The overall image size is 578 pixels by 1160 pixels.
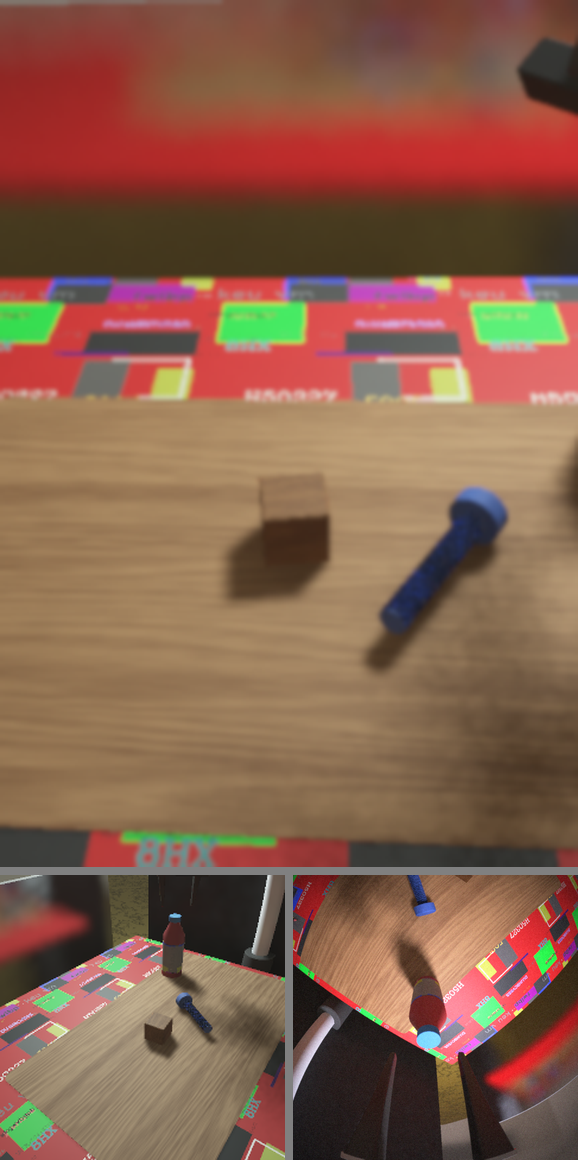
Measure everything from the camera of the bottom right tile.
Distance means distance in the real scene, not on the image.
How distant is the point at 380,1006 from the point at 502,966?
311 mm

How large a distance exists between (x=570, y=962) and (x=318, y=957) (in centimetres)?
89.2

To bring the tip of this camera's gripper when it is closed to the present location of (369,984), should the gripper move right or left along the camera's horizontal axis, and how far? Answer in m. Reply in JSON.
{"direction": "left", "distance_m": 0.143}

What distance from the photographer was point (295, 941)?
0.183m

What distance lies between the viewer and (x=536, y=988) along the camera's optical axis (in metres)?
0.318

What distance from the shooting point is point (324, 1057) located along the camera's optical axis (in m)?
0.253

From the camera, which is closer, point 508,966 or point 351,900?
point 351,900

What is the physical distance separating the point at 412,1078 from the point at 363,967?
368mm

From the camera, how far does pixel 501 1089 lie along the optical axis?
396 millimetres

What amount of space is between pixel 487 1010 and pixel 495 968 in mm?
118

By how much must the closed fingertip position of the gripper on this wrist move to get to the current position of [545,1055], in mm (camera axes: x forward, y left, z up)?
(184, -367, -80)

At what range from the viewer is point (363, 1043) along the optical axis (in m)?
0.379

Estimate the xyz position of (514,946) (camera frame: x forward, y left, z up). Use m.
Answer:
(0.253, -0.183, 0.164)

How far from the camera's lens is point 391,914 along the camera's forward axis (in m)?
0.205

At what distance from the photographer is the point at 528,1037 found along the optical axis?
1.376ft

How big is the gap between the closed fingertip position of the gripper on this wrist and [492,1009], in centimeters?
26.9

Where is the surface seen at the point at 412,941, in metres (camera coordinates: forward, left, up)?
(0.243, 0.046, 0.151)

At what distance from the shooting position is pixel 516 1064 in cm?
40.7

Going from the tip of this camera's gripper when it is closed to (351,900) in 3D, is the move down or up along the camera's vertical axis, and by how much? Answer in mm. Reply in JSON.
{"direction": "up", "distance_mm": 285}

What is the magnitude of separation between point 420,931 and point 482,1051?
20.37 inches

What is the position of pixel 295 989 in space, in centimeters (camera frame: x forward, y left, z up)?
(27.2, 45.1, 9.3)

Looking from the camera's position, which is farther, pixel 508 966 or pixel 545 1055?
pixel 545 1055

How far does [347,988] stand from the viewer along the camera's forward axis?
285mm

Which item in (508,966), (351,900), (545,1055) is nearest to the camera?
(351,900)

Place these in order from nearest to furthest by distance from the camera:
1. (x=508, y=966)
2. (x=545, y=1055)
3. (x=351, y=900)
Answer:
(x=351, y=900)
(x=508, y=966)
(x=545, y=1055)

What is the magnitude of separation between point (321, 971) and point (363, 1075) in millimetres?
297
